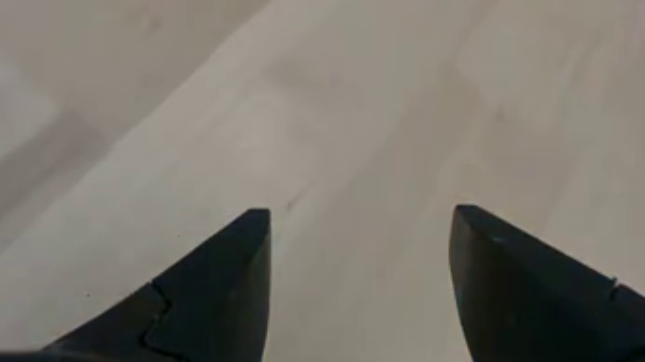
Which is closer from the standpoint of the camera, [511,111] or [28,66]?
[28,66]

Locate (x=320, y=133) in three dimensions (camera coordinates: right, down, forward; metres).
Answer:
(-0.001, -0.012, 0.145)

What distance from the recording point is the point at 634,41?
19.0 centimetres

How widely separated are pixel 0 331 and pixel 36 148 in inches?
1.42

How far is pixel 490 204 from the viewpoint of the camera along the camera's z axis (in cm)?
15.6

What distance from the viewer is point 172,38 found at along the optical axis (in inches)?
5.46

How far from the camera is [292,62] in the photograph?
0.148 m

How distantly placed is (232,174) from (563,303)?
8.2 cm

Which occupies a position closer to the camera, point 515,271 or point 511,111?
point 515,271

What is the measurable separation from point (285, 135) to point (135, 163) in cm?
3.5

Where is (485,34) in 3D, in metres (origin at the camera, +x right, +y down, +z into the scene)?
(0.046, -0.042, 0.171)

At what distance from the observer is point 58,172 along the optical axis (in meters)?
0.123

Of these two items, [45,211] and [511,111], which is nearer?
[45,211]

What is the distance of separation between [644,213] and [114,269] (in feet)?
0.460

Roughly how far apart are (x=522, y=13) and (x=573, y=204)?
0.058 m

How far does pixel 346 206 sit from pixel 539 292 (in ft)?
0.237

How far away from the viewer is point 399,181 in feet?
0.489

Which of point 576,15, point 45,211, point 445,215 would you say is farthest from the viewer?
point 576,15

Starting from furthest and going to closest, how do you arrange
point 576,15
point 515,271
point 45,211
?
1. point 576,15
2. point 45,211
3. point 515,271

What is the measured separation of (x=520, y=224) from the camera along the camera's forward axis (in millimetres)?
157

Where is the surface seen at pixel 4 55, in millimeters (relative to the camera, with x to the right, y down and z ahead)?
(-68, -27, 125)

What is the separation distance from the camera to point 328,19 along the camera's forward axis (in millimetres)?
154

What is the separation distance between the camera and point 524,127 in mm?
166
